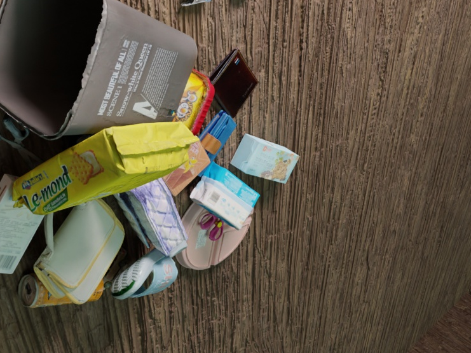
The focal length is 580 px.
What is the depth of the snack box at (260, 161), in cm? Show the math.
Edges: (236, 149), (293, 169)
Actual size ~ 13.4 cm
Size in pixels = sqrt((293 - 236)**2 + (169 - 149)**2) = 60 px
Distance from the camera = focal length * actual size / size in pixels = 580 * 13.4 / 60 = 129.5 cm
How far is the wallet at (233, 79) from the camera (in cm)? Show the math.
Edges: (247, 63), (217, 103)
Actual size ~ 9.7 cm
Size in pixels = sqrt((247 - 217)**2 + (103 - 63)**2) = 50 px
Distance from the camera = focal length * actual size / size in pixels = 580 * 9.7 / 50 = 112.5 cm
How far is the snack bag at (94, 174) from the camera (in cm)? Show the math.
Edges: (13, 199), (197, 138)
Actual size ~ 27.5 cm
Size in pixels = sqrt((197 - 13)**2 + (199 - 138)**2) = 194 px
Distance from the camera = focal length * actual size / size in pixels = 580 * 27.5 / 194 = 82.2 cm
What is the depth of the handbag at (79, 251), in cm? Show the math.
Edges: (80, 204), (80, 304)
Actual size ~ 16.7 cm
Size in pixels = 304 - 204 = 100 px
Distance from the camera = focal length * actual size / size in pixels = 580 * 16.7 / 100 = 96.9 cm
